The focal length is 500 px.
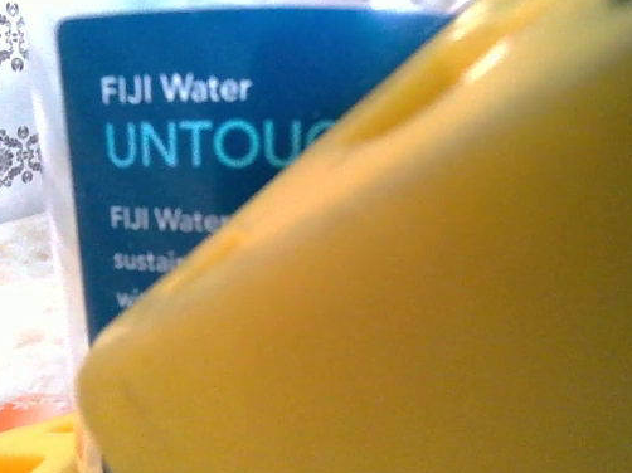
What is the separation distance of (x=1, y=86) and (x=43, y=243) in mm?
174

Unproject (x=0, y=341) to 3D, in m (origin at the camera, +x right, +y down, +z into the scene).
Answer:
(-0.278, 0.093, 0.424)

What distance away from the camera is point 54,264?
0.53 meters

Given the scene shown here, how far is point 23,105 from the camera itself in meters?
0.55

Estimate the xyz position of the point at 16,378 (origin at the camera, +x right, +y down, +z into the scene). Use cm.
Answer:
(-24.7, 11.7, 39.7)

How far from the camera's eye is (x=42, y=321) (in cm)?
45.6

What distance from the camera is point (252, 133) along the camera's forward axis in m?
0.05

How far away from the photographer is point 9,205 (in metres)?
0.59

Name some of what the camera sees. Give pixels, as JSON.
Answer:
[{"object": "blue-labelled bottle", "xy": [227, 132]}]

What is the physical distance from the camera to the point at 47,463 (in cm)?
6.7

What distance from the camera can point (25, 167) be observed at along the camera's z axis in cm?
58.5

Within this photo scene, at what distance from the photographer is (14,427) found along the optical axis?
0.28m
